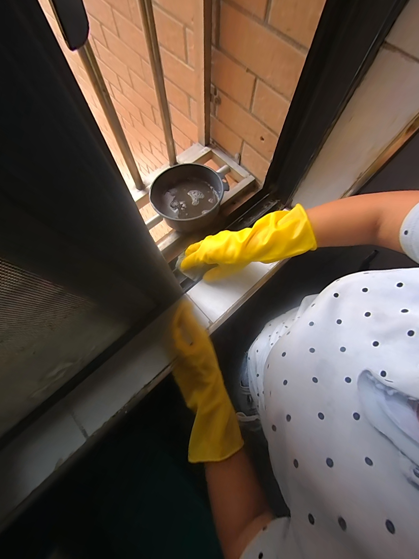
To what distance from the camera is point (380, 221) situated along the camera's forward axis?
295 millimetres

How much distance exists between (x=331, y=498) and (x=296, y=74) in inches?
20.30

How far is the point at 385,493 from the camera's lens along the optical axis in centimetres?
13.5

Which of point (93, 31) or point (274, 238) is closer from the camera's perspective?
point (274, 238)

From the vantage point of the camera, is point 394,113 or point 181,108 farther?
point 181,108

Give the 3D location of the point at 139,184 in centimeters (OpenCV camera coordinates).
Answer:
(-18.2, -24.6, 56.6)

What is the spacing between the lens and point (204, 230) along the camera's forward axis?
0.527 meters

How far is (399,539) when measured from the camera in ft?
0.392

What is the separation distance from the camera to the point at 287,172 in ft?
1.670

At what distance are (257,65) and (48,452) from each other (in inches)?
30.00

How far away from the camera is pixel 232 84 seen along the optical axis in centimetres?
44.9

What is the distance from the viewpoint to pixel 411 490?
0.131 meters

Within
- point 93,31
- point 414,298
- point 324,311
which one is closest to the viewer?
point 414,298

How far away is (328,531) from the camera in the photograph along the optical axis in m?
0.143

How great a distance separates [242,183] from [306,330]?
0.451 m

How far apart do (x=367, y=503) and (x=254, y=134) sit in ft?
1.912

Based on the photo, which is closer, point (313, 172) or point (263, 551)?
point (263, 551)

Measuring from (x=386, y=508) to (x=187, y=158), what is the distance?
2.322ft

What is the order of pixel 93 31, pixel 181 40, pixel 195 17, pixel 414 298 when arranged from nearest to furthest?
pixel 414 298, pixel 195 17, pixel 181 40, pixel 93 31

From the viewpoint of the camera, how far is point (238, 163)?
23.09 inches

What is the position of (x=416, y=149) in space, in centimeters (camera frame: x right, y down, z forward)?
(34.7, -21.8, 36.7)

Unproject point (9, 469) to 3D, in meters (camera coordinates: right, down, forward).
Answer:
(-0.337, 0.321, 0.368)

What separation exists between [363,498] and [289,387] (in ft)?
0.264
